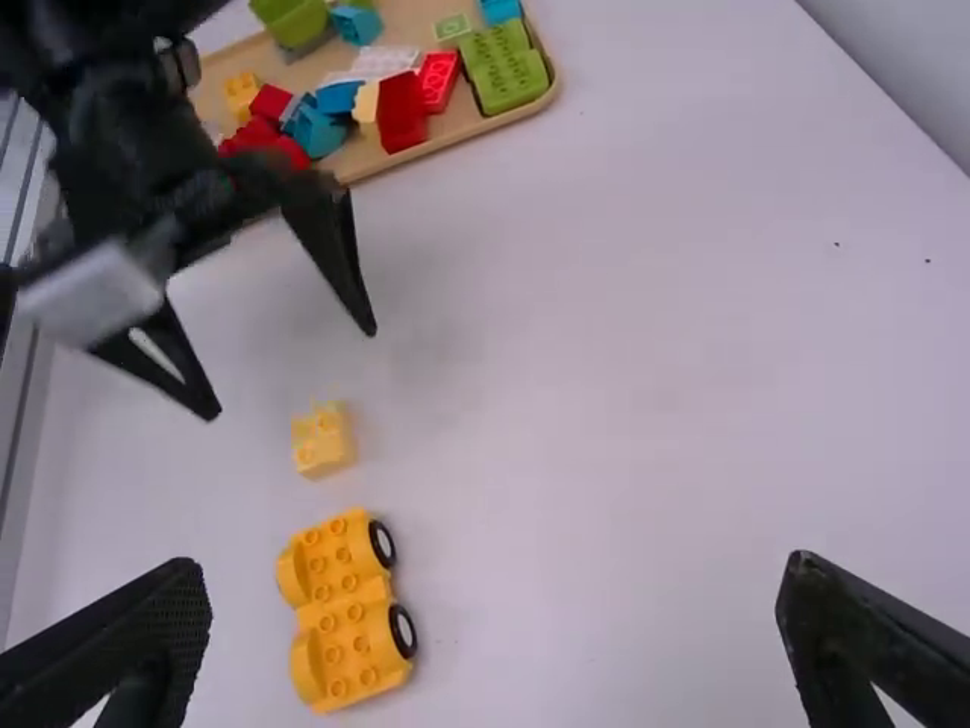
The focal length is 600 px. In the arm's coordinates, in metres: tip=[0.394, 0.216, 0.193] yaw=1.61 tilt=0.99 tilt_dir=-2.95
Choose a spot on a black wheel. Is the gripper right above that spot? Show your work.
Black wheel: pixel (402, 628)
Going straight down, the gripper lands at: (600, 669)
Error right in the image ≈ -0.098 m
Error up in the image ≈ 0.021 m
Image right, in the arm's axes = (cos(yaw), sin(yaw)) = (cos(1.61), sin(1.61)) = (-0.039, 0.999)
Image up, in the arm's axes = (-sin(yaw), cos(yaw)) = (-0.999, -0.039)
Move = error right * image right + error up * image up = -0.098 * (-0.039, 0.999) + 0.021 * (-0.999, -0.039) = (-0.017, -0.099) m
Target = tip + move = (0.394, 0.216) + (-0.017, -0.099) = (0.377, 0.117) m
Distance to move = sqrt((-0.017)^2 + (-0.099)^2) = 0.100 m
Lined up (within 0.02 m)? 0.100 >= 0.02, so no
